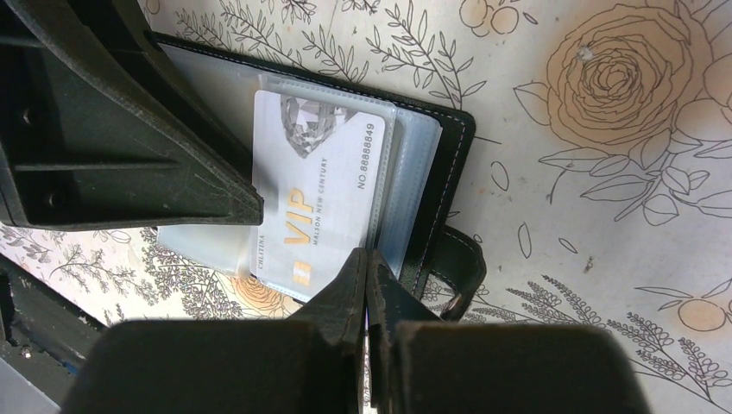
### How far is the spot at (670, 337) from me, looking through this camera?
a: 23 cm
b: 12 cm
b

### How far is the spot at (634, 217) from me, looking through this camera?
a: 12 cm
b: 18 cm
a

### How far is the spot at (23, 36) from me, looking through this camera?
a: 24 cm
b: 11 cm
b

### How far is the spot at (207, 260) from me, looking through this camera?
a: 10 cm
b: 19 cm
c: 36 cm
b

